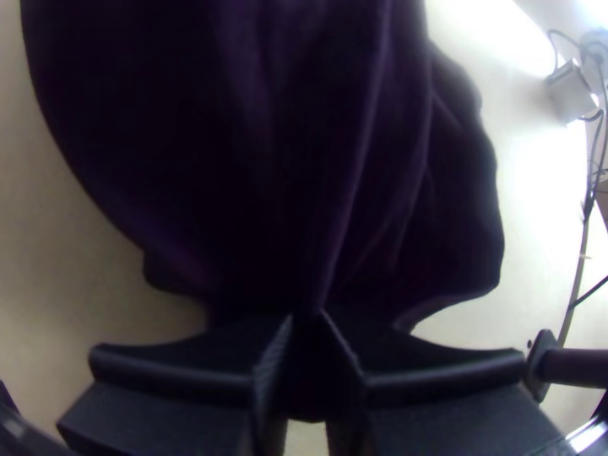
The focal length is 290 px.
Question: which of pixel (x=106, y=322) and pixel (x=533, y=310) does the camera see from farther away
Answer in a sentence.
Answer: Depth comparison of pixel (x=106, y=322) and pixel (x=533, y=310): the farther is pixel (x=533, y=310).

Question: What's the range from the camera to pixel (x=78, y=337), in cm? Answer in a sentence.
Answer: From the lens, pixel (x=78, y=337) is about 9.2 cm away.

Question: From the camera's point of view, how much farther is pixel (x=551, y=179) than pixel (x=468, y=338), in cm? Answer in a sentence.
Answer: Relative to the camera, pixel (x=551, y=179) is deeper than pixel (x=468, y=338) by 6.1 cm.

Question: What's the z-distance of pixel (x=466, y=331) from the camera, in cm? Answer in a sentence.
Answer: Along the camera's viewing axis, pixel (x=466, y=331) is 13.8 cm out.

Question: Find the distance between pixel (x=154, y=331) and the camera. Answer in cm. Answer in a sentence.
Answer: The range from the camera to pixel (x=154, y=331) is 10.2 cm.

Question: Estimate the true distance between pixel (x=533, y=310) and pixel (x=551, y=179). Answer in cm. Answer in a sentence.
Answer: The straight-line distance between pixel (x=533, y=310) and pixel (x=551, y=179) is 13.2 cm.

